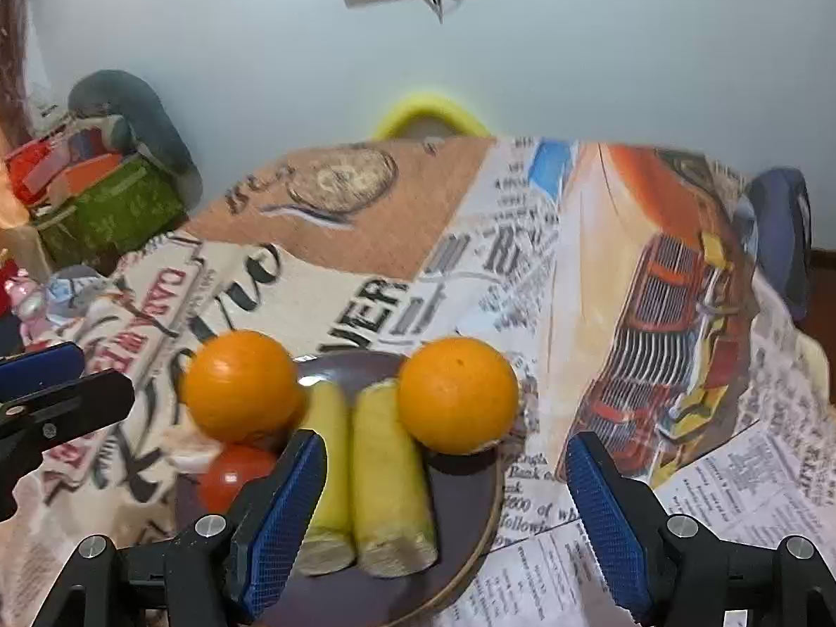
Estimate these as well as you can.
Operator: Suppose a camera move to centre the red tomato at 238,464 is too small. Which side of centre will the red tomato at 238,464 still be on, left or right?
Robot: Left.
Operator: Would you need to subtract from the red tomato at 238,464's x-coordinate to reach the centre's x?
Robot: No.
